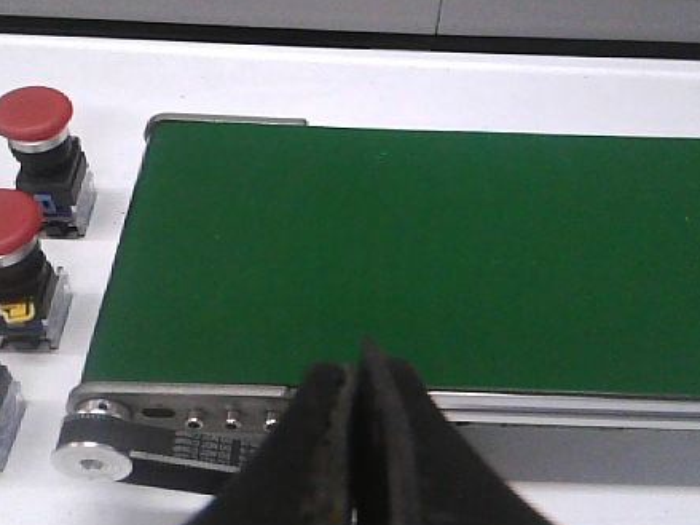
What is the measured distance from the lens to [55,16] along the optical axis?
54.0 centimetres

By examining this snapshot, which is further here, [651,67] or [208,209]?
[651,67]

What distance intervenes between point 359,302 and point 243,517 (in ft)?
0.798

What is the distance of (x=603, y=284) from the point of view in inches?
12.92

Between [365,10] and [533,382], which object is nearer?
[533,382]

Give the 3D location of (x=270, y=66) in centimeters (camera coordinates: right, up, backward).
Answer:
(-5.4, 13.4, -53.0)

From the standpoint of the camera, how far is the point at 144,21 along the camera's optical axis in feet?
1.778

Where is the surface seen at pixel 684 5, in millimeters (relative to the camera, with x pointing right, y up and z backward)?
(228, 175, -529)

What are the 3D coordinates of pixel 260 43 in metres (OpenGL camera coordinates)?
(-0.064, 0.158, -0.560)

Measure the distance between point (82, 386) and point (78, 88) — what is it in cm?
28.0

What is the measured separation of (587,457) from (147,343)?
0.197m

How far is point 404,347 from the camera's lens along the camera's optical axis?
30.4 cm

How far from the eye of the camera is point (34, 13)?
53.8cm

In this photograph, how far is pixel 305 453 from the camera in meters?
0.089

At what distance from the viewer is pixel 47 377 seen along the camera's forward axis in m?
0.371

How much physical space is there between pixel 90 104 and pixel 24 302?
0.606 feet

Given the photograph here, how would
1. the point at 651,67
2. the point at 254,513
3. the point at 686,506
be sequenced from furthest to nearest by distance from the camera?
the point at 651,67, the point at 686,506, the point at 254,513

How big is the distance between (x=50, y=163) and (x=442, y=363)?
0.735ft

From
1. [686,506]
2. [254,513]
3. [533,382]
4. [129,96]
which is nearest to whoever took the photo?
[254,513]

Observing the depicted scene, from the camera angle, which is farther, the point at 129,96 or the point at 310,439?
the point at 129,96

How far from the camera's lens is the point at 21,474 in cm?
33.9

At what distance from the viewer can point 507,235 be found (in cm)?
34.4

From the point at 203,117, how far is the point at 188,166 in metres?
0.033
